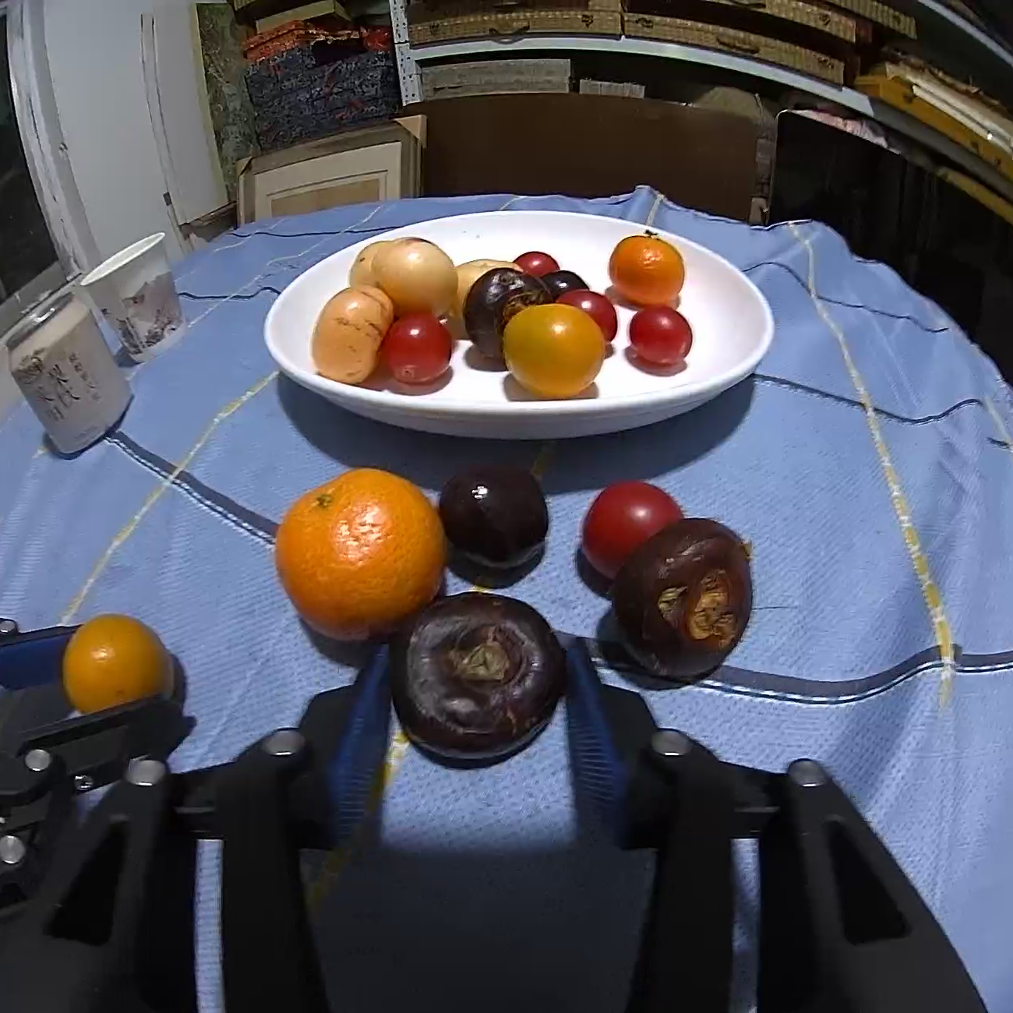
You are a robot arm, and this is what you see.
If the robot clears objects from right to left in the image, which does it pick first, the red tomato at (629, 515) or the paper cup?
the red tomato
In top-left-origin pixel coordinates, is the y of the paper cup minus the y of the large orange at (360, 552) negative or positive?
negative
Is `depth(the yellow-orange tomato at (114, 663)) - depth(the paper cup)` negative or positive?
negative
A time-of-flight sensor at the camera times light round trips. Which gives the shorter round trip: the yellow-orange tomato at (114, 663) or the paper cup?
the yellow-orange tomato
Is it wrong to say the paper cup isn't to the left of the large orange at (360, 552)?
yes
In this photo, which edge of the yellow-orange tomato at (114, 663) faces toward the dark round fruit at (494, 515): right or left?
right
